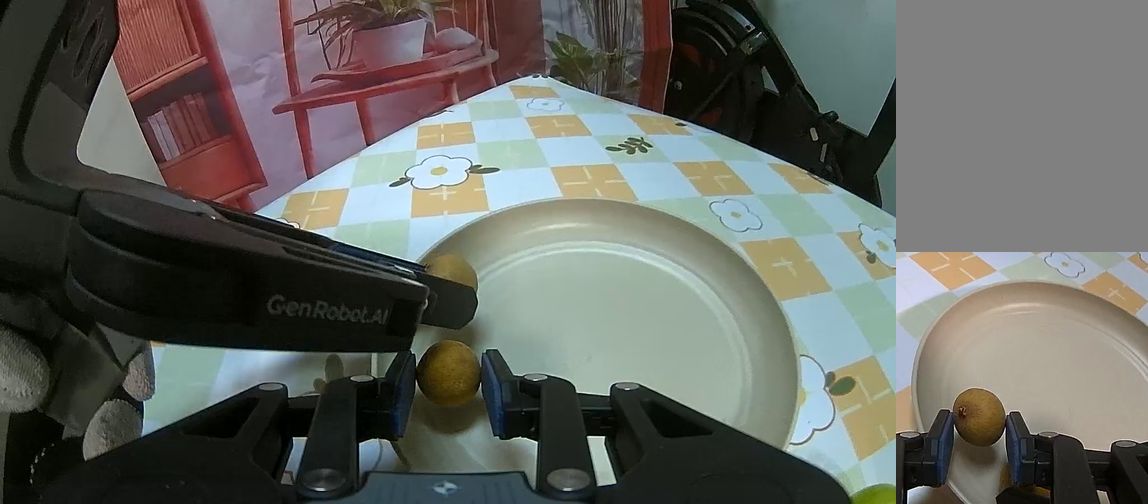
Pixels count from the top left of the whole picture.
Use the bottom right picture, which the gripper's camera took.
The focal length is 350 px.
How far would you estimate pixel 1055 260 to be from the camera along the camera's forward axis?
13.44 inches

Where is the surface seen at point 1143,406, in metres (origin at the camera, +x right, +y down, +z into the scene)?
(0.087, 0.022, 0.244)

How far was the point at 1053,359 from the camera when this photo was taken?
0.808 ft

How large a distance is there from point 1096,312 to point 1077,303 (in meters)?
0.02

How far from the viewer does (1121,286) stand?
0.35 m

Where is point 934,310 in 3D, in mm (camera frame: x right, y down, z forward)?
(-64, -49, 249)

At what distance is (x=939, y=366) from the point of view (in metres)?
0.20

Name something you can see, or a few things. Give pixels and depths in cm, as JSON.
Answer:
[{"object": "small round brownish-yellow fruit", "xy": [978, 423], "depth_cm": 14.4}, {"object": "beige plate", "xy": [1079, 355], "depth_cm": 25.6}]

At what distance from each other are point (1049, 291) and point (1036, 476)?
18.6 centimetres

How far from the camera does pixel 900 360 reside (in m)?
0.21

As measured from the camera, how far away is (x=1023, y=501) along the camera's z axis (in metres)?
0.16

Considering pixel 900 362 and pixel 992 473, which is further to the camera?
pixel 900 362

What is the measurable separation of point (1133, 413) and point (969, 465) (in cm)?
12.2

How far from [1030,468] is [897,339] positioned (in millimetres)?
154

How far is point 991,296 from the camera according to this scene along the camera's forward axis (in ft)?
0.79

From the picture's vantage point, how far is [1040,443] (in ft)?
0.37
